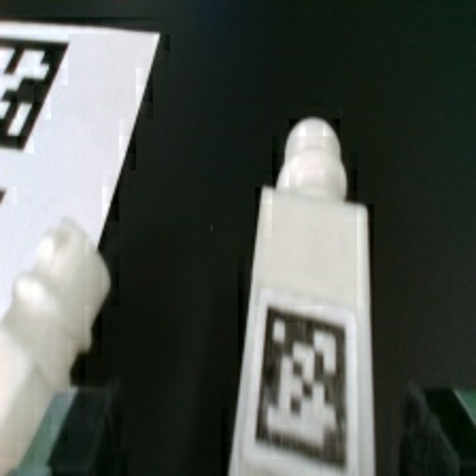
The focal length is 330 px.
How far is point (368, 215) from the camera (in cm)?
13.4
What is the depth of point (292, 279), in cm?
8.8
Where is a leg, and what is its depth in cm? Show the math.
Position in the image: (309, 266)
Endpoints: (251, 296), (368, 296)
Size in the image = 368 - 251 = 117 px
Physical size: about 3.0 cm
Distance = focal length * physical size / size in the image = 330 * 3.0 / 117 = 8.5 cm
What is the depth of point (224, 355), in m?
0.12
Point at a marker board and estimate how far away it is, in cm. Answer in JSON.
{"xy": [64, 117], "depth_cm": 16.3}
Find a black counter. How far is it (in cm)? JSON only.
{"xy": [192, 256], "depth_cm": 13.0}
